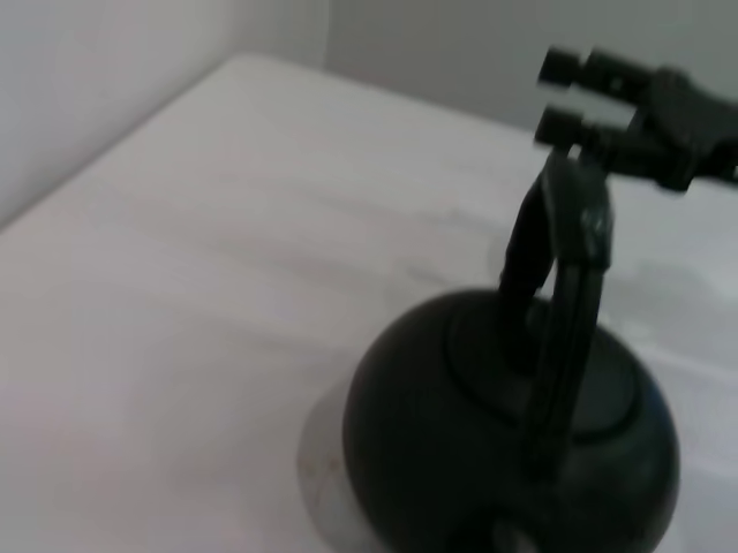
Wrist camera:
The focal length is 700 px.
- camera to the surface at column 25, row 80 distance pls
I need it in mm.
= 425
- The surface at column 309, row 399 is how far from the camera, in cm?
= 33.6
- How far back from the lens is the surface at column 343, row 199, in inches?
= 19.1
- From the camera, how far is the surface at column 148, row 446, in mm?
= 301
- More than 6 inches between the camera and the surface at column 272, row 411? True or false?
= True
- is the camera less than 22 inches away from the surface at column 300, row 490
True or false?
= True
